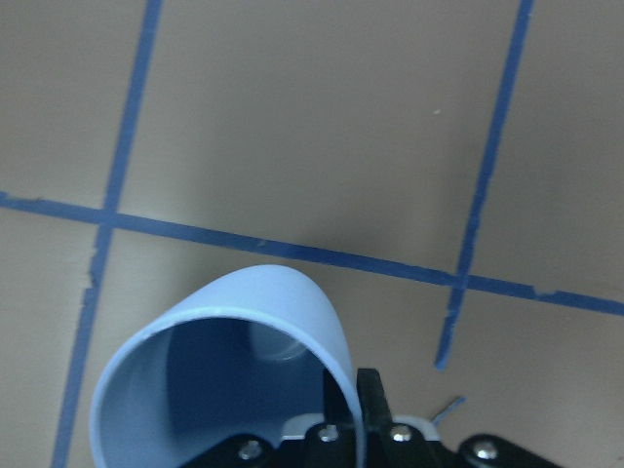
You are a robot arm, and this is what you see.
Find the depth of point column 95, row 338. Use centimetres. 28.0 cm
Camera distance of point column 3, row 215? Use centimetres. 27.1 cm
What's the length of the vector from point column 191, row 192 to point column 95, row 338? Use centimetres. 10.9 cm
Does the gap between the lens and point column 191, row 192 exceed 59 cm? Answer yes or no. No
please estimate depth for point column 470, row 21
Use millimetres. 290 mm
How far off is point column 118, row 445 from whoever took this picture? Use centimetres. 13.4 cm
